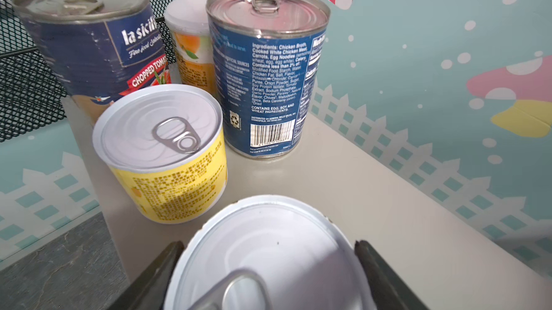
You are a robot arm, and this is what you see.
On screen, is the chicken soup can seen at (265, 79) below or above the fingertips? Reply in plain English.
In the image, the chicken soup can seen at (265, 79) is above the fingertips.

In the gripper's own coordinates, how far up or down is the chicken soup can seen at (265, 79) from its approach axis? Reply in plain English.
The up/down move of the end effector in its own frame that lines it up with the chicken soup can seen at (265, 79) is 5.8 centimetres up.

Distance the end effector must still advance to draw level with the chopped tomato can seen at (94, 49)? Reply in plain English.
The remaining forward travel before the fingers are even with the chopped tomato can seen at (94, 49) is 7.9 centimetres.

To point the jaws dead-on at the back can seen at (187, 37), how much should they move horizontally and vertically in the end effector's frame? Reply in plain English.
Aligning the claw with the back can seen at (187, 37) in the gripper's frame takes 6.8 centimetres left and 7.8 centimetres up.

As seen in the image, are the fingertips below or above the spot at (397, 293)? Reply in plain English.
The fingertips appear above the spot at (397, 293) in the image.

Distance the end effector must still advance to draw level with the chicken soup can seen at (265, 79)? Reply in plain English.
The remaining forward travel before the fingers are even with the chicken soup can seen at (265, 79) is 7.5 centimetres.

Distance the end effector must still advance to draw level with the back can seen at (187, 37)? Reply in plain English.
The remaining forward travel before the fingers are even with the back can seen at (187, 37) is 14.1 centimetres.

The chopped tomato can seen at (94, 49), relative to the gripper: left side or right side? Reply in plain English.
The side of the gripper that the chopped tomato can seen at (94, 49) is on is the left.

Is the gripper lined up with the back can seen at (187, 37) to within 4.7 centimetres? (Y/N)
N

